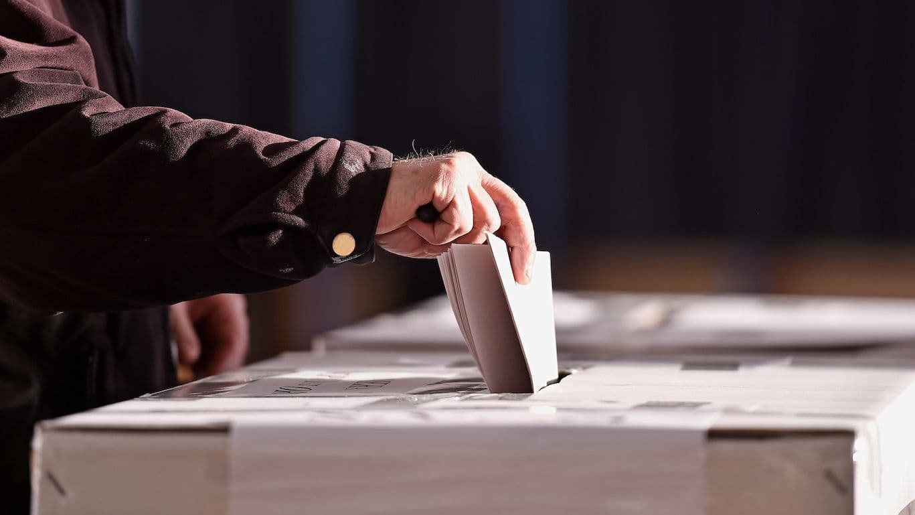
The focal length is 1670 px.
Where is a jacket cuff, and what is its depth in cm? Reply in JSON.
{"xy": [354, 203], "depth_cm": 142.5}
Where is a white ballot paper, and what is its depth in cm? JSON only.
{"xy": [503, 315], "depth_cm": 154.1}
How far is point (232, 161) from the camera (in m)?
1.415
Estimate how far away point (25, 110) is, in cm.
143.3
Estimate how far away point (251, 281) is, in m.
1.457
